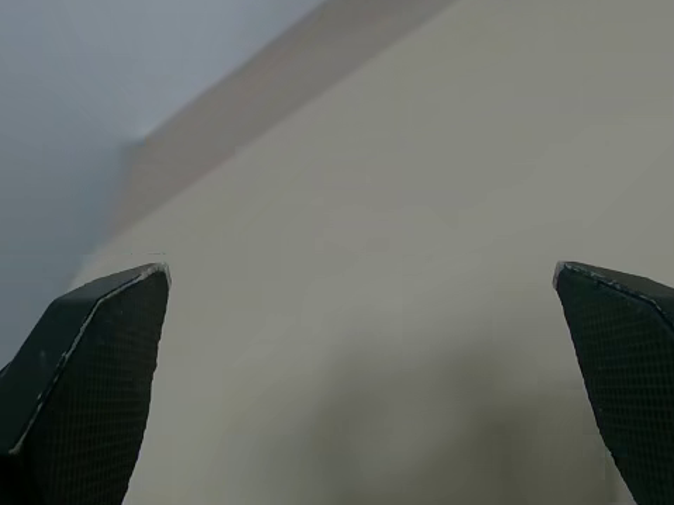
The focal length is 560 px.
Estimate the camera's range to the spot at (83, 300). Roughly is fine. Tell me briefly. Maybe 7 centimeters.
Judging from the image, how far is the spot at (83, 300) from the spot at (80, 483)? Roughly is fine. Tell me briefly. The distance is about 2 centimeters.
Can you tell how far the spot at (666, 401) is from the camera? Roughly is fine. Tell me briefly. The spot at (666, 401) sits about 7 centimeters away.
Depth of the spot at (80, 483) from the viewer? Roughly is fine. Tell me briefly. It's about 6 centimeters away.
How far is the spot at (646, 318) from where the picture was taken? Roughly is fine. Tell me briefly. About 8 centimeters from the camera.
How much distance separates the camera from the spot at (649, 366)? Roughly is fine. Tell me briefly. I'd estimate 8 centimeters.
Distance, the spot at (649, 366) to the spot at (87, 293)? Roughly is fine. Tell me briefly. My estimate is 8 centimeters.
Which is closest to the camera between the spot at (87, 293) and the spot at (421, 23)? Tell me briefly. It looks like the spot at (87, 293) is nearer.
